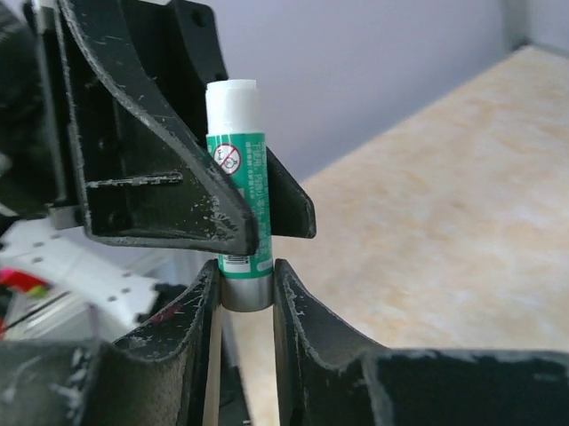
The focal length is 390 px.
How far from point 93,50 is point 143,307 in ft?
1.35

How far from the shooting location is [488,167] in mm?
597

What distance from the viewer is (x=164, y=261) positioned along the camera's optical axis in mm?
778

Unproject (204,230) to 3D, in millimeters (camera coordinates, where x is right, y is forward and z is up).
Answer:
(-25, 120, -5)

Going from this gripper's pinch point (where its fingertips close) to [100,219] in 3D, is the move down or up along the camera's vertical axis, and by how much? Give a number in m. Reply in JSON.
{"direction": "up", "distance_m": 0.019}

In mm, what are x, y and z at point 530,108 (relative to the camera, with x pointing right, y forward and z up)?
(393, 636, 167)

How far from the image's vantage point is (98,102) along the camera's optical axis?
147 mm

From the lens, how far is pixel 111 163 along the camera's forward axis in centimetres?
15.1

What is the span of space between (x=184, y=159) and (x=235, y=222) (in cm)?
2.8

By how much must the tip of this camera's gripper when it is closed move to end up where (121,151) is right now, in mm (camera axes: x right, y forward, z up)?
(-53, 4, 47)

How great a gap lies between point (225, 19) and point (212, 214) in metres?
0.59

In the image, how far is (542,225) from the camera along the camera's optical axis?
0.50 metres

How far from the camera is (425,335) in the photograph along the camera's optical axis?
1.559 feet

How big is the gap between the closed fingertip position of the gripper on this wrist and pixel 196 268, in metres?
0.61

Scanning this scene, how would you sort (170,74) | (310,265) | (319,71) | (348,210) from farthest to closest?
(319,71) > (348,210) > (310,265) > (170,74)

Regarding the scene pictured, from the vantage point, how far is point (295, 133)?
77.2cm

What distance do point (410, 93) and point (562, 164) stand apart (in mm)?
330

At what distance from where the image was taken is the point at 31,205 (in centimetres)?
25.4

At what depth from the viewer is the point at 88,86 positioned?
0.474ft

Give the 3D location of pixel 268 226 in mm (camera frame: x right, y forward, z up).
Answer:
(-5, 128, -5)

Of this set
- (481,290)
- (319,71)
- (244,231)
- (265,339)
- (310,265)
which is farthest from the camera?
(319,71)

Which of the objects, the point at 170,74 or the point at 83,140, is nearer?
the point at 83,140

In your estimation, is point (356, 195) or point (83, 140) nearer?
point (83, 140)

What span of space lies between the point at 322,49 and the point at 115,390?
0.73 m

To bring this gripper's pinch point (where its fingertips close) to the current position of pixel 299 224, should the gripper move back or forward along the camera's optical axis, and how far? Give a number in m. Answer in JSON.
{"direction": "back", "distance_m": 0.020}

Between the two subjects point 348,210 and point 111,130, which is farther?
point 348,210

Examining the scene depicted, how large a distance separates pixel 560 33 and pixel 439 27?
19.9 cm
